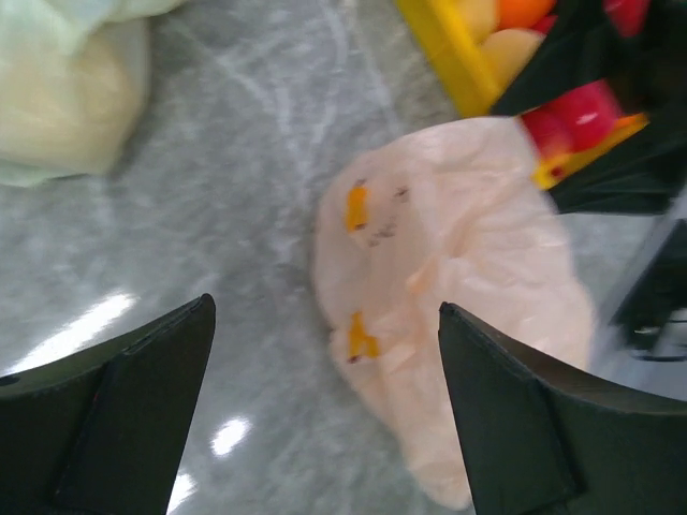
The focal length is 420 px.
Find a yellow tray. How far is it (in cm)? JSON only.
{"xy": [454, 54], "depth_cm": 38.7}
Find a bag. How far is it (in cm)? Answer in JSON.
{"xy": [437, 217], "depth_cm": 22.8}
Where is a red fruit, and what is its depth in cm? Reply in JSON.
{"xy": [587, 109], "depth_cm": 40.6}
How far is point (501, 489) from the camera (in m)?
0.092
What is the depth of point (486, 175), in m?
0.254
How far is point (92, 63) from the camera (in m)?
0.232
